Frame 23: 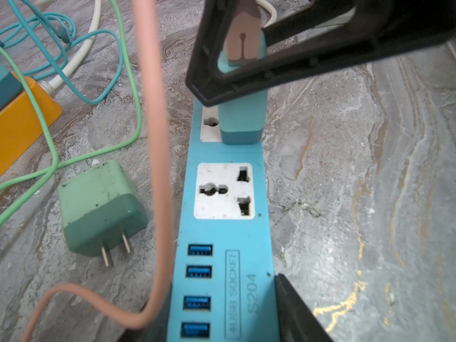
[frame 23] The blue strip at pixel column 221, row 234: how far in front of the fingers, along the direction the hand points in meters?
0.012
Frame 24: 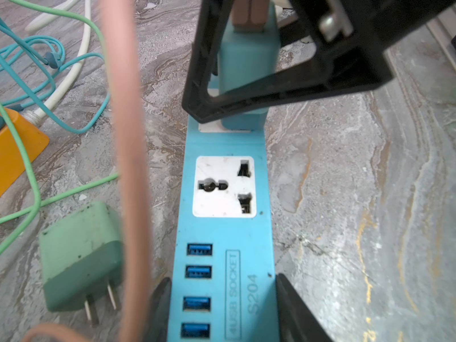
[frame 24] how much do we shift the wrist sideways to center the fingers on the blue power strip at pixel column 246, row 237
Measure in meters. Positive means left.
-0.011
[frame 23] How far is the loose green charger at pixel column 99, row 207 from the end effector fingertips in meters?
0.080
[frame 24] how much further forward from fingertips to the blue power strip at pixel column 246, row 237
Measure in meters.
0.008
